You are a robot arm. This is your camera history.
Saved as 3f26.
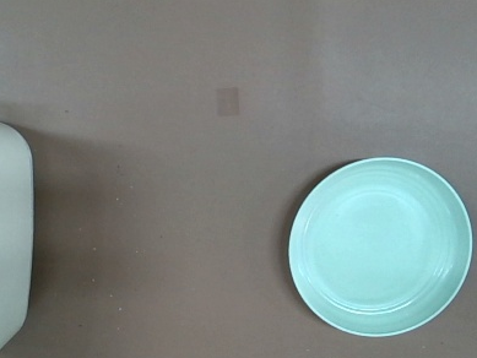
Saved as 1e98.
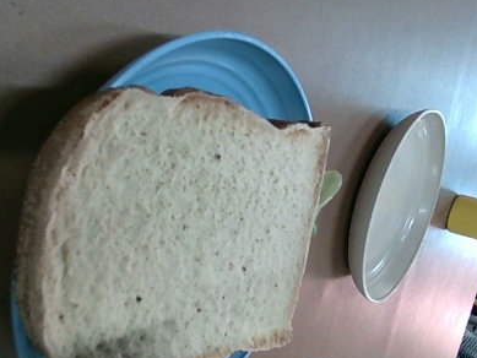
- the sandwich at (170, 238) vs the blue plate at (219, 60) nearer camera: The sandwich
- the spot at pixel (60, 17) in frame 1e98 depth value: 17 cm
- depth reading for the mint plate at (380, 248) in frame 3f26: 54 cm
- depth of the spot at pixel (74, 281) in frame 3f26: 53 cm
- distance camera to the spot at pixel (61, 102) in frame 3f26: 51 cm
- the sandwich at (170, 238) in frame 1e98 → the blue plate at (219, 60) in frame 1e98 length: 10 cm
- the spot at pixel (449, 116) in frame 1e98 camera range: 63 cm
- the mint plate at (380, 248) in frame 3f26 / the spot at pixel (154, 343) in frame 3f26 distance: 28 cm
